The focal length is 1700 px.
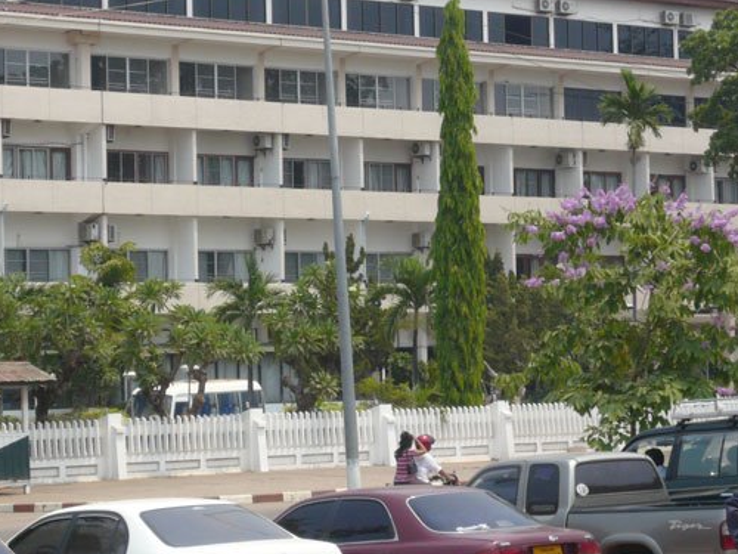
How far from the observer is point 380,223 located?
63.5m

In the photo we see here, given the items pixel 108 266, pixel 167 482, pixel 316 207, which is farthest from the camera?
pixel 316 207

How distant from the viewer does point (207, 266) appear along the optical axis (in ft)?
196

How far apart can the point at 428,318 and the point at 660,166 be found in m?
14.1

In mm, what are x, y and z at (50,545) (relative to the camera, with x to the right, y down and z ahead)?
(-2683, 2264, 14373)

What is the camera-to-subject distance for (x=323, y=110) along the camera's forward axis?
6041 centimetres

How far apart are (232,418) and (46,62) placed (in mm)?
19386

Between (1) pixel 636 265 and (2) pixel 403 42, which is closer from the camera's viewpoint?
(1) pixel 636 265

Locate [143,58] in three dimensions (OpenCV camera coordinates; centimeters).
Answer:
(-772, -749, 5792)

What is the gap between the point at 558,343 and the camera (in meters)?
27.4

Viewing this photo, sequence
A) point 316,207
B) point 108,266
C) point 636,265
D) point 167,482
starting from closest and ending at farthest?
point 636,265 → point 167,482 → point 108,266 → point 316,207

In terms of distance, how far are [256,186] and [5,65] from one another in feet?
32.8

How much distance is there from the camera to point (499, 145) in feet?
213

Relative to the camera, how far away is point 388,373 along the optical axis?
60.0m

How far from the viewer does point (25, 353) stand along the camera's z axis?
158 feet

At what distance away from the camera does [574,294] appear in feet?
89.7

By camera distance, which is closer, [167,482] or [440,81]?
[167,482]

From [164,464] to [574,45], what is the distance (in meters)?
33.9

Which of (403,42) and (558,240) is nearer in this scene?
(558,240)

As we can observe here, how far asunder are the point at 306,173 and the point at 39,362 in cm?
1649

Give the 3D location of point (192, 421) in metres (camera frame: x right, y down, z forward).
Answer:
(-4.23, 3.47, 40.84)

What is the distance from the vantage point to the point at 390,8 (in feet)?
209

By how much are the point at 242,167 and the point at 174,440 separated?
21.4m
